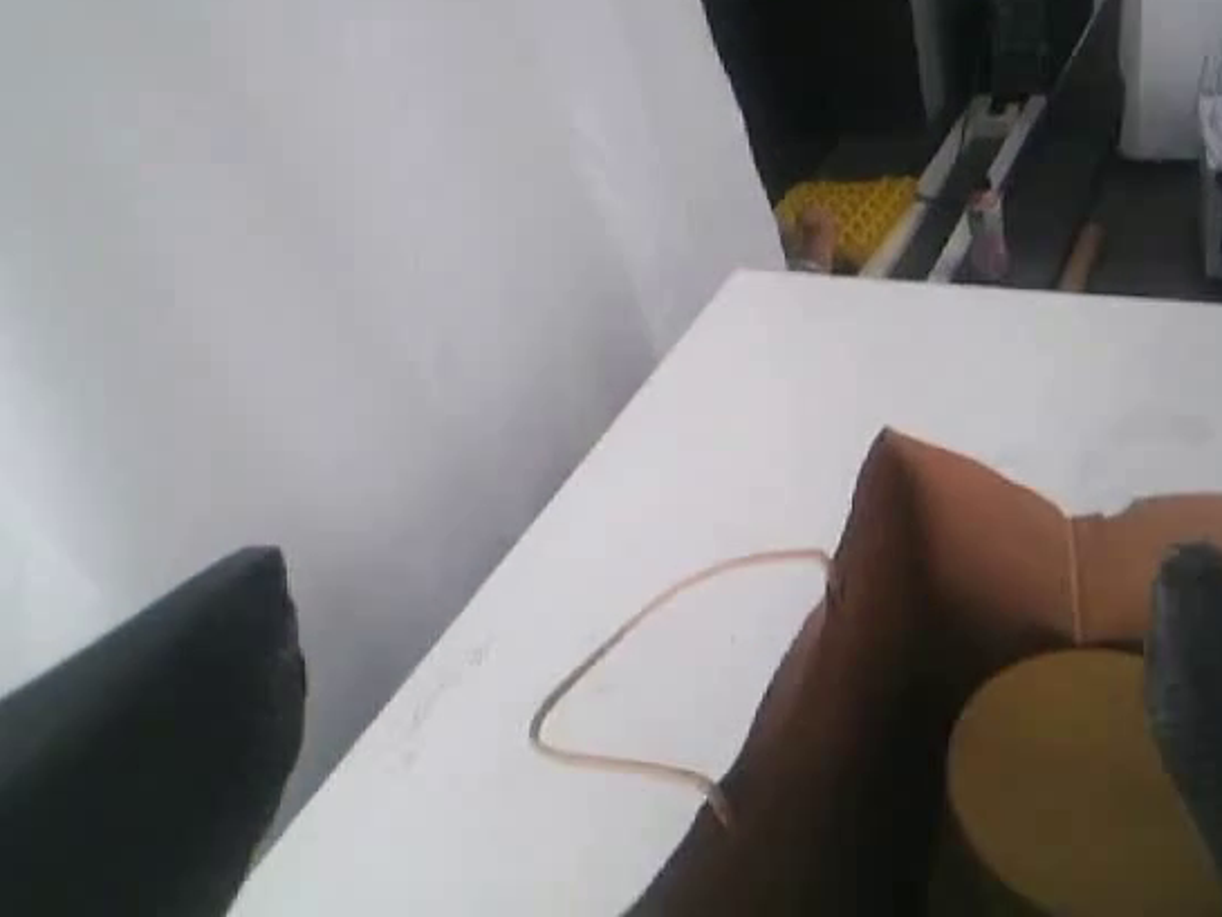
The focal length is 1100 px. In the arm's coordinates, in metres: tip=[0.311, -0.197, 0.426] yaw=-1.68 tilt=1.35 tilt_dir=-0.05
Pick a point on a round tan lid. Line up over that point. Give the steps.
Round tan lid: pixel (1072, 785)
Spot straight below the gripper: below the image
Gap right in the image ≈ 0.048 m
Gap up in the image ≈ 0.107 m
Image right, in the arm's axes = (cos(yaw), sin(yaw)) = (cos(-1.68), sin(-1.68)) = (-0.109, -0.994)
Image up, in the arm's axes = (-sin(yaw), cos(yaw)) = (0.994, -0.109)
Move = gap right × image right + gap up × image up = 0.048 × (-0.109, -0.994) + 0.107 × (0.994, -0.109) = (0.101, -0.059) m
New position = tip + move = (0.311, -0.197) + (0.101, -0.059) = (0.412, -0.256) m
Distance to move = √(0.101² + (-0.059)²) = 0.117 m
Lined up to begin with (within 0.02 m)? 0.117 ≥ 0.02, so no
